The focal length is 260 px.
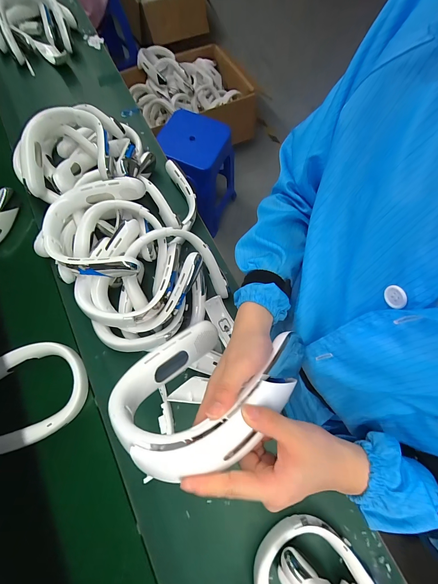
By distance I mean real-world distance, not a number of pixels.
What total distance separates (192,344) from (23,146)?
625mm

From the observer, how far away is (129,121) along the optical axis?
786 millimetres

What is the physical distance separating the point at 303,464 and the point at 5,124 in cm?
116.4

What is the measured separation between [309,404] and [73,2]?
58.63 inches

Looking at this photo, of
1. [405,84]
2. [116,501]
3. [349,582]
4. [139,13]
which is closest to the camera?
[405,84]

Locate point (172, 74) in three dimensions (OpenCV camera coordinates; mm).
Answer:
(-269, -1264, 1527)

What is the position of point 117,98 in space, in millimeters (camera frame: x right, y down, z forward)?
(-328, -628, 852)

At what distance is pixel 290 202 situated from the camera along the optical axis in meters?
0.349

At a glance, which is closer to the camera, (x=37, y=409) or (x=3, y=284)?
(x=37, y=409)

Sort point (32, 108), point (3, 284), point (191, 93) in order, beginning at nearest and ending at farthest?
point (3, 284) → point (32, 108) → point (191, 93)

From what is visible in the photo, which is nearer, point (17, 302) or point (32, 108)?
point (17, 302)

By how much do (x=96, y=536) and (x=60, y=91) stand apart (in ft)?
4.027

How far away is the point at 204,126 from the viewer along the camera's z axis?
1202 millimetres

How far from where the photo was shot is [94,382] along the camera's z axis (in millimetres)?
569

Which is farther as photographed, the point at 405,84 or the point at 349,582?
the point at 349,582

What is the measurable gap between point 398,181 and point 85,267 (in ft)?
1.557

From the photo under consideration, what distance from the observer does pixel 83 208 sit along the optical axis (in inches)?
23.10

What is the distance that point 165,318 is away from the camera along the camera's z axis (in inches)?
20.38

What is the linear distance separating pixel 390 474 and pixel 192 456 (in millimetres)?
174

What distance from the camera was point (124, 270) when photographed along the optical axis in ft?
1.554

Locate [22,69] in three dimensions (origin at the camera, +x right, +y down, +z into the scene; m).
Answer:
(-0.634, -0.717, 0.846)

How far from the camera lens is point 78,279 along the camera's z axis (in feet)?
1.672

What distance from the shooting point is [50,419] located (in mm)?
510
